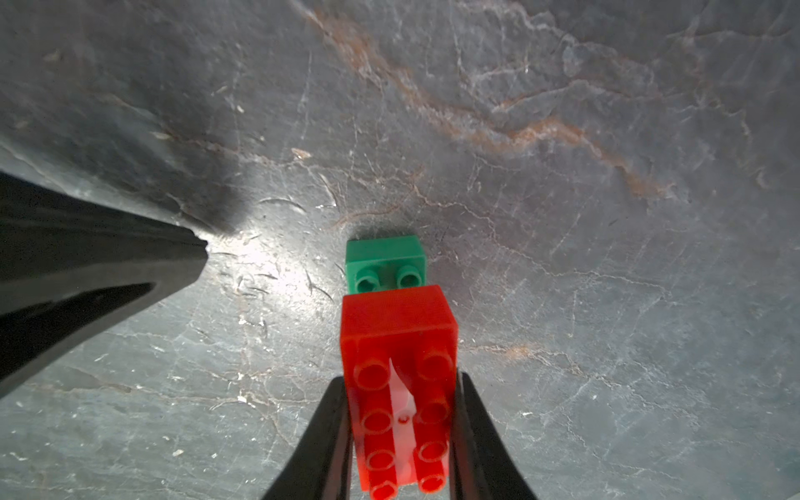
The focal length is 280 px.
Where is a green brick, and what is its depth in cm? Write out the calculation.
Location: (387, 263)
Edge pixels: (345, 267), (426, 260)
Size in the image = √((426 − 345)² + (267 − 260)²) = 81 px
True size ≈ 3.1 cm
Depth = focal length × true size / size in the image = 280 × 3.1 / 81 = 10.7 cm
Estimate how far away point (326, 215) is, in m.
0.115
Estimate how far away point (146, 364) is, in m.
0.132
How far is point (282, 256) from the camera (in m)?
0.119
